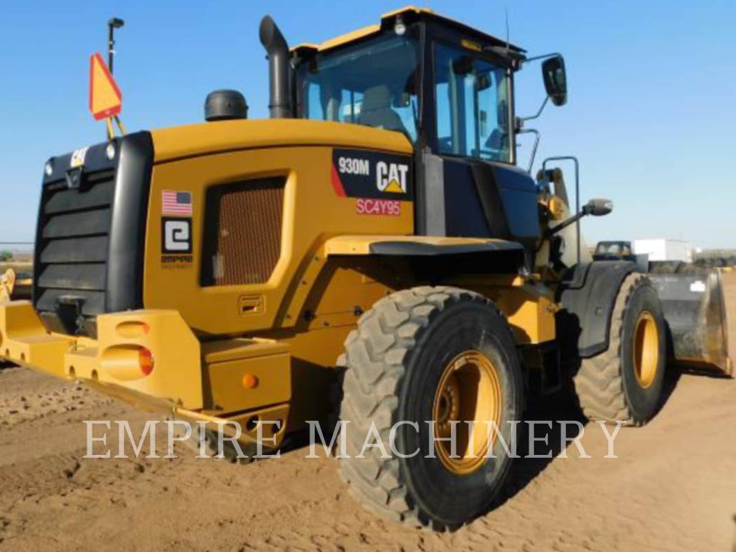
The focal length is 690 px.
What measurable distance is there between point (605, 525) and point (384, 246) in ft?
6.54

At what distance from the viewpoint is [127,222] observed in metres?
3.34

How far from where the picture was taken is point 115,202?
3.36 metres

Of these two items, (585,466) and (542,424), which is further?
(542,424)

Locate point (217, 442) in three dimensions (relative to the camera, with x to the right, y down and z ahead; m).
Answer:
(-1.04, 1.15, 4.79)

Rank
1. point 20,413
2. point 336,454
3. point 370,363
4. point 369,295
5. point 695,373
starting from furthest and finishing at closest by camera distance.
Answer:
point 695,373 > point 20,413 > point 336,454 > point 369,295 > point 370,363

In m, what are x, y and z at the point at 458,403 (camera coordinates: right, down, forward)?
(0.55, 0.77, 4.29)

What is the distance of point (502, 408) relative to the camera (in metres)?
4.27

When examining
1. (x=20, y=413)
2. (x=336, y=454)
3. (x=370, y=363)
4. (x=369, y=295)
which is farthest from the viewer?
(x=20, y=413)

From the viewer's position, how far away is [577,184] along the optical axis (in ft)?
20.2

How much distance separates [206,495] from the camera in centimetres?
432

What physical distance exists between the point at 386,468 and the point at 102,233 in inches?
75.5

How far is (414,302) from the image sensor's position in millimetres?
3764

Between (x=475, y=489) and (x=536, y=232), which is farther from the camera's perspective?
(x=536, y=232)

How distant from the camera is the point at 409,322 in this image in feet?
11.9

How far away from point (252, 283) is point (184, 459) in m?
1.95

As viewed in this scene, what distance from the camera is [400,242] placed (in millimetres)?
3968

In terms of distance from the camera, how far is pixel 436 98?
15.5ft

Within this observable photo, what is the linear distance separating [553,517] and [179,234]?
2646 millimetres

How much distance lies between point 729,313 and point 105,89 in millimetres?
14117

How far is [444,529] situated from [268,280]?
64.6 inches

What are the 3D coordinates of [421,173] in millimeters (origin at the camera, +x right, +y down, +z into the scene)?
(358, -691, 4649)

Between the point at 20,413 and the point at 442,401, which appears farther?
the point at 20,413
